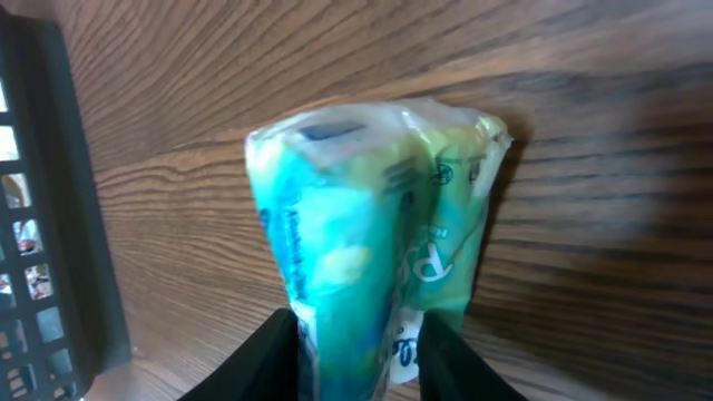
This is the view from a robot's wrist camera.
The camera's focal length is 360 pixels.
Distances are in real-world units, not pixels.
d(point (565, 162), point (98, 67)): 12.3 in
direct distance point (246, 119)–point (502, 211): 4.4 in
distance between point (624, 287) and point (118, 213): 13.1 in
